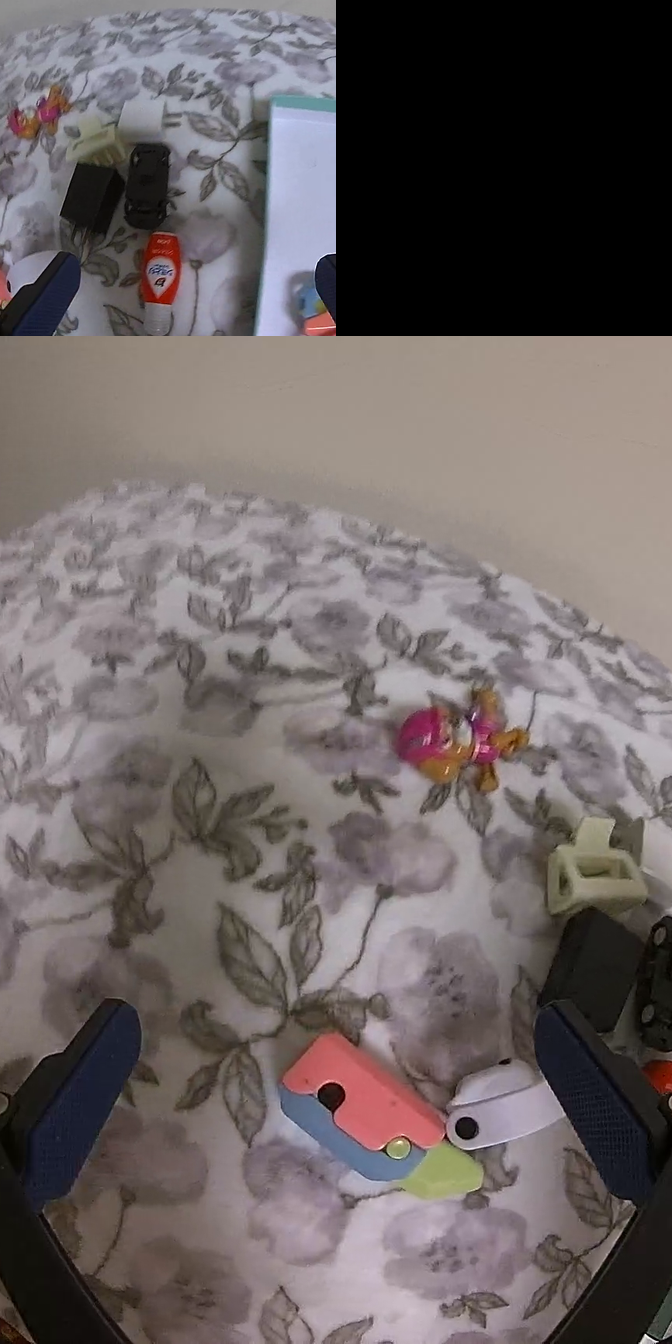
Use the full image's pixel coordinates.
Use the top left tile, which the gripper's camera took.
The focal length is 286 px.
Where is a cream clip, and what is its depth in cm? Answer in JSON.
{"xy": [95, 141], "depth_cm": 24.9}
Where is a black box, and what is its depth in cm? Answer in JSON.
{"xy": [91, 196], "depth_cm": 21.9}
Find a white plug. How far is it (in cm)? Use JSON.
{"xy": [143, 118], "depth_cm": 25.8}
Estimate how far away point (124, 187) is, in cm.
25.0
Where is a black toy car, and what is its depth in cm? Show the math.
Pixel: (149, 184)
Edge pixels: (125, 185), (168, 187)
Size in the image = √((168 - 125)² + (187 - 185)²) = 43 px
Actual size ≈ 3.5 cm
Depth = focal length × actual size / size in the image = 286 × 3.5 / 43 = 23.3 cm
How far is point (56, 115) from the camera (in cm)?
30.3
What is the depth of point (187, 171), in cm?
25.1
